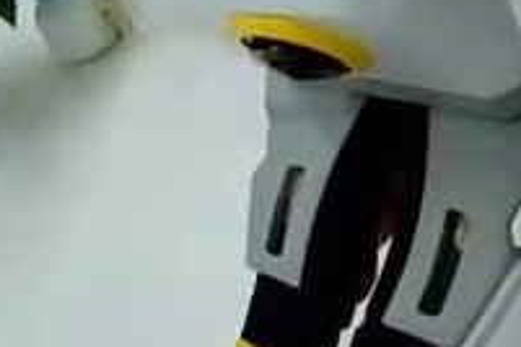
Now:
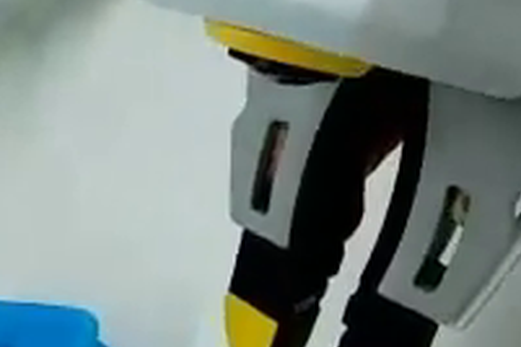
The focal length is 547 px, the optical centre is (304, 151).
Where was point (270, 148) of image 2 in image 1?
moved
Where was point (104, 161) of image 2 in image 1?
[146, 252]
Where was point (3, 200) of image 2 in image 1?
[41, 297]
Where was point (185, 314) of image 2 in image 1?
out of view
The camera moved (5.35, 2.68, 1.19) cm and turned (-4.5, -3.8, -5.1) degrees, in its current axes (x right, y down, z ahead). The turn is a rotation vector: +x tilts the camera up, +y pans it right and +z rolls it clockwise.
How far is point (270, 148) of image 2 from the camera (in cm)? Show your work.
In image 1: it moved, so can't triangulate
Depth: about 15.6 cm
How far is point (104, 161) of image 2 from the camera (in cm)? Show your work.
In image 1: (146, 252)
Lens distortion: too large to triangulate
Depth: about 39.1 cm
